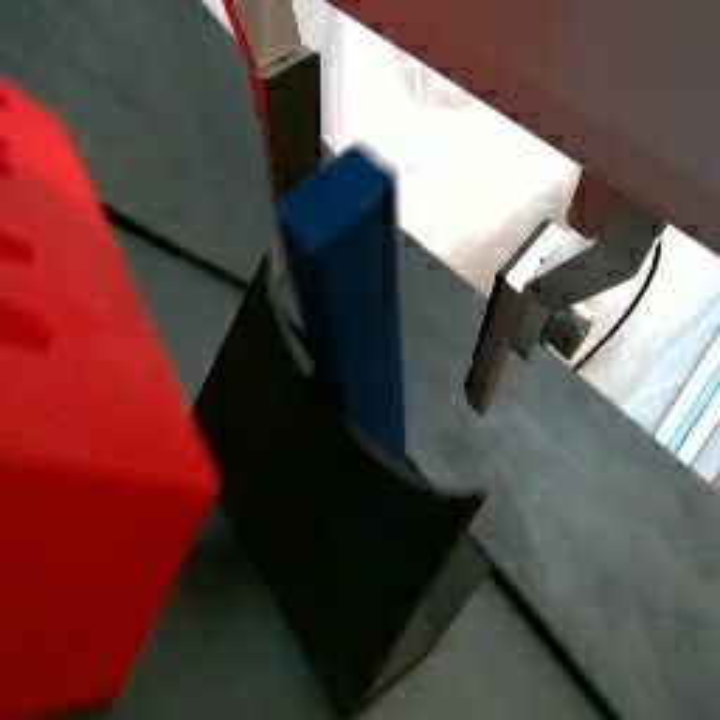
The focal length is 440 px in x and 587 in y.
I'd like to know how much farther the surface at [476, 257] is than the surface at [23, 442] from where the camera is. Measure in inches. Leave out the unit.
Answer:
23.3
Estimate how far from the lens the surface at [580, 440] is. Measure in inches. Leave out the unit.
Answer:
15.9
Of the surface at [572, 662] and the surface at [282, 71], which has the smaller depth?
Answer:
surface at [282, 71]
